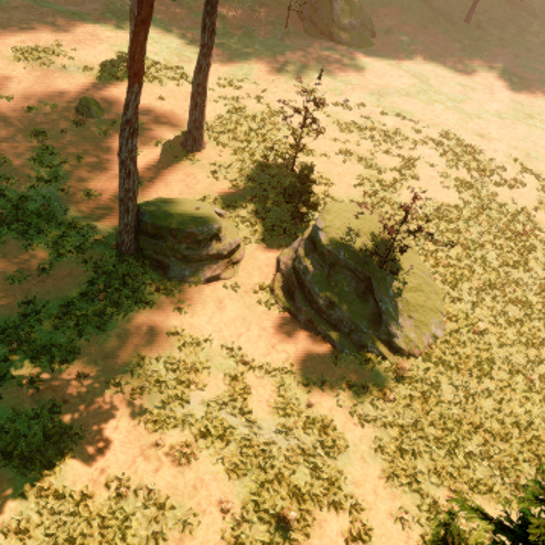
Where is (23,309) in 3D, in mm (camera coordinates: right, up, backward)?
(-9624, -1409, -18154)

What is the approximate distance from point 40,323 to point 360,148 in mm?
22908

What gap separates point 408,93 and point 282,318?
2786cm

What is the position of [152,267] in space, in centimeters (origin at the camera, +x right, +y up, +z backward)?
(-538, 27, -2135)

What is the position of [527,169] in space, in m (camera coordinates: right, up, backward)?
(17.36, 7.15, -34.60)

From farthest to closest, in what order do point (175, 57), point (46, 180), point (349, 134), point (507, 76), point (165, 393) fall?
point (507, 76)
point (175, 57)
point (349, 134)
point (46, 180)
point (165, 393)

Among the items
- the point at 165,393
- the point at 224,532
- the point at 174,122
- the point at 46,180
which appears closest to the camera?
the point at 224,532

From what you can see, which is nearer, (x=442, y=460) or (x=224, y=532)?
(x=224, y=532)

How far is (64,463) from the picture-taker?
14457 millimetres

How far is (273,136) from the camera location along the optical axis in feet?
103

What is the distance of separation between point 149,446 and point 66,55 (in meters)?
28.2

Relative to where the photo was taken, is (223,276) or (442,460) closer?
(442,460)

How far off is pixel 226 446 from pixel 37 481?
5641mm

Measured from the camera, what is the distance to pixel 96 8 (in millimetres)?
39793

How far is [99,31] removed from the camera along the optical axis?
36282mm

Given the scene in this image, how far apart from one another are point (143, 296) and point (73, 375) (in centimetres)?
449

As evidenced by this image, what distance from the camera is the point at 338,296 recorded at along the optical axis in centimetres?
2062

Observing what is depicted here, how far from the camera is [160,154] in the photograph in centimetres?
2770

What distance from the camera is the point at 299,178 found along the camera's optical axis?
23812 mm

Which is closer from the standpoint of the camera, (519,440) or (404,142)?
(519,440)

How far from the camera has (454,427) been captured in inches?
751

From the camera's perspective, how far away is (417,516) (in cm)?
1630

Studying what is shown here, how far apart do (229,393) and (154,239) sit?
750 cm
